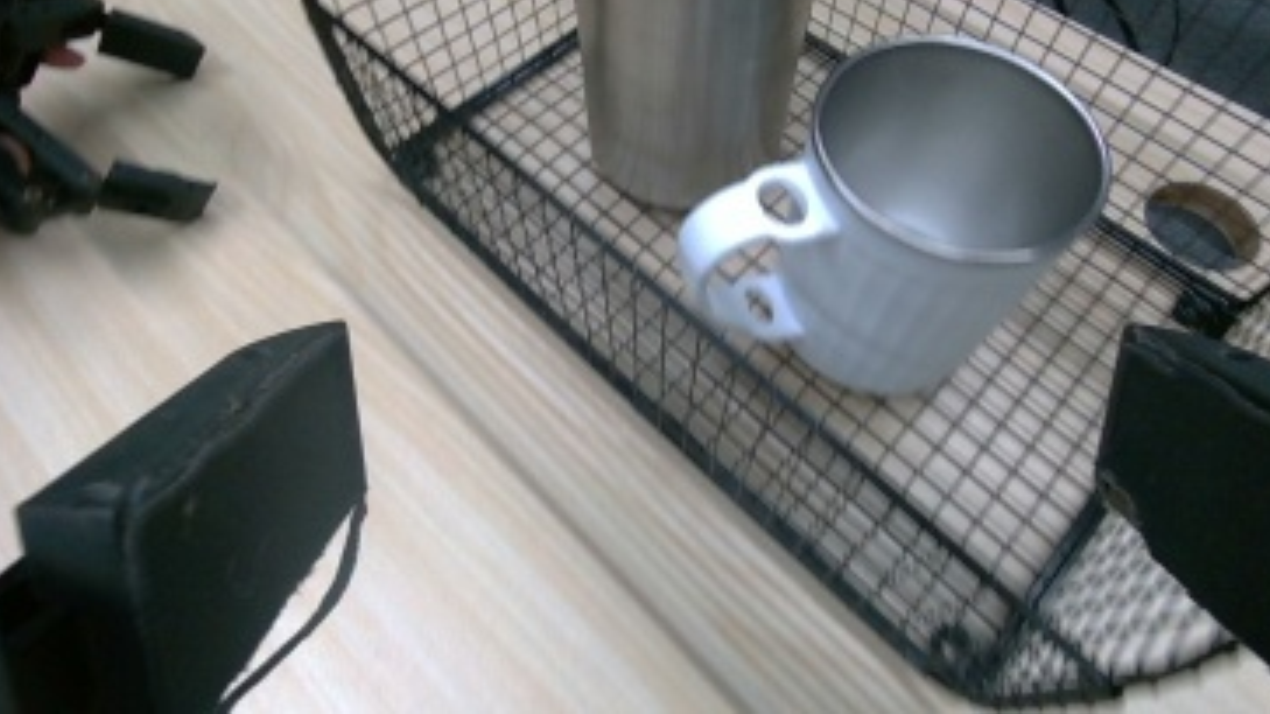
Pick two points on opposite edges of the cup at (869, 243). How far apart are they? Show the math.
Physical size ≈ 12.3 cm
Opposite edges: (772, 341), (1042, 71)
Size in pixels = sqrt((1042 - 772)^2 + (341 - 71)^2) = 382 px
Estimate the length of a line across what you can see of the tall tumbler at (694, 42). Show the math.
Physical size ≈ 7.8 cm
Opposite edges: (582, 42), (799, 42)
Size in pixels = 799 - 582 = 217 px
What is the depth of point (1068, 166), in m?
0.236
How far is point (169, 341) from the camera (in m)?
0.314
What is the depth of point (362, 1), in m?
0.420
